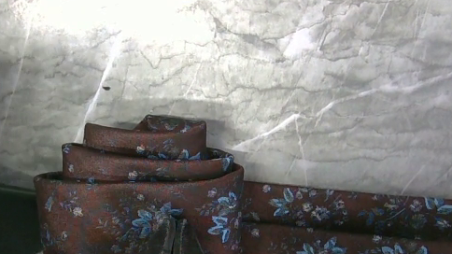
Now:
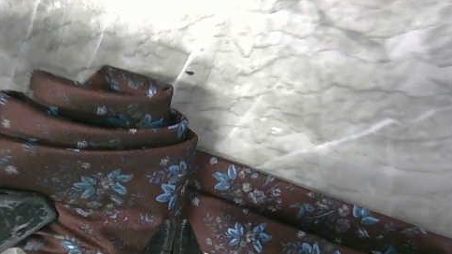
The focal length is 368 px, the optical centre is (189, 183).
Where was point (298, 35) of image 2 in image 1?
[199, 43]
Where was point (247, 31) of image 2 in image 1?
[153, 44]
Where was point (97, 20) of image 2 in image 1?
[16, 46]
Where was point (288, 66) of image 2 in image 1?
[194, 73]
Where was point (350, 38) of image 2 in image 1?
[247, 42]
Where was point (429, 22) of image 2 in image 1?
[314, 21]
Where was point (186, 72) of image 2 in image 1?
[103, 87]
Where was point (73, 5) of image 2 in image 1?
out of view
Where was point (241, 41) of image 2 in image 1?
[148, 54]
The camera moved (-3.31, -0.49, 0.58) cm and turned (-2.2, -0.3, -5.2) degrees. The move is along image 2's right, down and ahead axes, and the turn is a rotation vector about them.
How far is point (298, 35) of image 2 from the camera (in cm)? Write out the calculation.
In image 1: (199, 43)
Lens distortion: small
With the camera's turn undone = (199, 43) rotated by (2.2, 0.3, 5.2) degrees = (215, 28)
Disparity in x = 215 - 298 = -83 px
Pixels from centre = 215 - 189 = 26 px
Depth = (focal length * move right - pixels from centre * move ahead) / disparity = (368 * (-3.31) - 26 * 0.58) / (-83) = (-1218.08 - 15.08) / (-83) = -1233.16 / (-83) = 14.9 cm
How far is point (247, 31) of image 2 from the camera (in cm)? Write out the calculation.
In image 1: (153, 44)
Lens distortion: small
With the camera's turn undone = (153, 44) rotated by (2.2, 0.3, 5.2) degrees = (168, 25)
Disparity in x = 168 - 247 = -79 px
Pixels from centre = 168 - 189 = -21 px
Depth = (focal length * move right - pixels from centre * move ahead) / disparity = (368 * (-3.31) - (-21) * 0.58) / (-79) = (-1218.08 - (-12.18)) / (-79) = -1205.9 / (-79) = 15.3 cm
